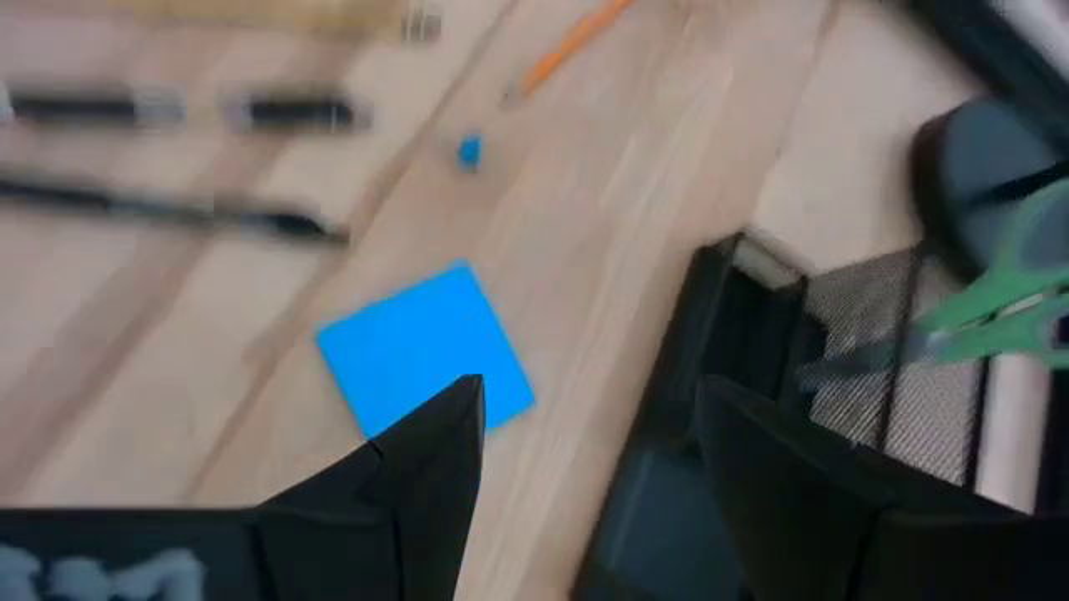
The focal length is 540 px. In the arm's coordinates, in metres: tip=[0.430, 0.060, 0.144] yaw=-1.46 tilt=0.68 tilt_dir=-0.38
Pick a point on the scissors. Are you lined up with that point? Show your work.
Scissors: pixel (1004, 316)
Going straight down, the gripper lands at: (442, 413)
Gap right in the picture ~ 0.228 m
Gap up in the picture ~ 0.041 m
Picture right, in the arm's axes = (cos(yaw), sin(yaw)) = (cos(-1.46), sin(-1.46)) = (0.111, -0.994)
Picture up, in the arm's axes = (-sin(yaw), cos(yaw)) = (0.994, 0.111)
Move = gap right * picture right + gap up * picture up = 0.228 * (0.111, -0.994) + 0.041 * (0.994, 0.111) = (0.066, -0.222) m
Goal = tip + move = (0.430, 0.060) + (0.066, -0.222) = (0.496, -0.162) m
Distance to move = sqrt(0.066**2 + (-0.222)**2) = 0.232 m
Lined up (within 0.02 m)? 0.232 >= 0.02, so no
